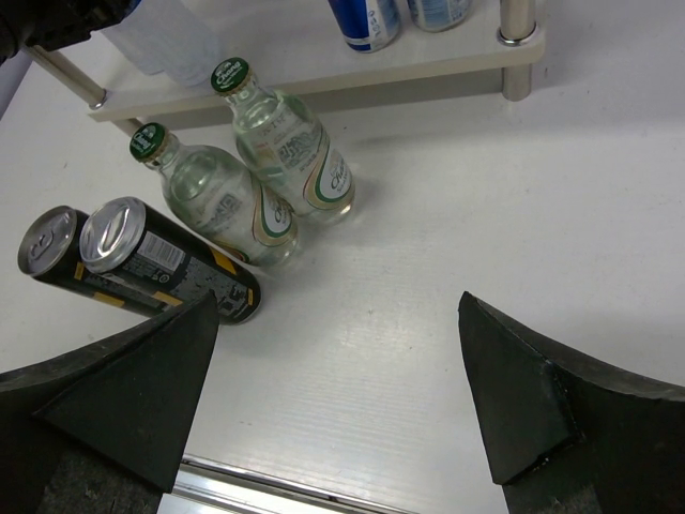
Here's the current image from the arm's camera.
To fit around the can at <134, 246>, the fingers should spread 5.6 cm.
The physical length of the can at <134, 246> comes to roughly 14.8 cm.
